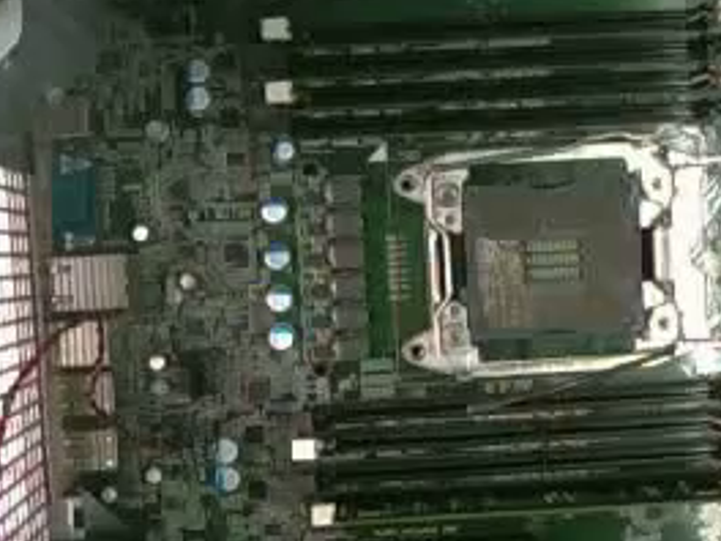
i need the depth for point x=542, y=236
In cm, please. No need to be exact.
36
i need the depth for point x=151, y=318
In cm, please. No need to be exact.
36
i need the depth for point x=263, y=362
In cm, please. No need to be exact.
36
